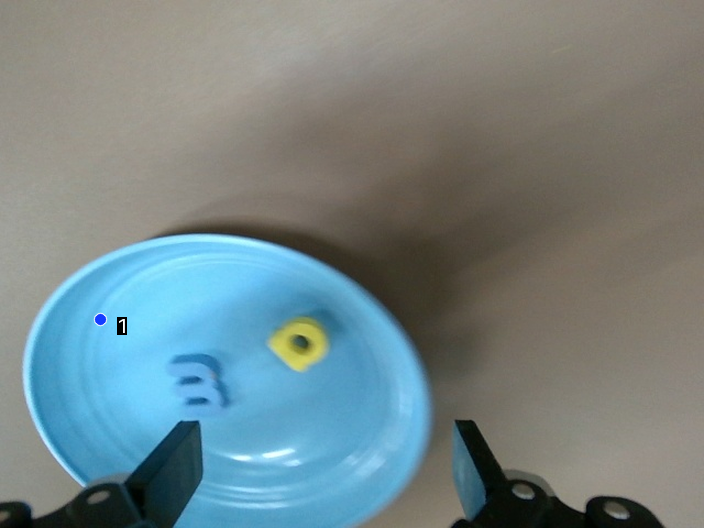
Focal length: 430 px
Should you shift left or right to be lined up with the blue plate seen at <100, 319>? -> left
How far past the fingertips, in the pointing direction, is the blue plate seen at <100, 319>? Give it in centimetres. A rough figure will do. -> 5 centimeters
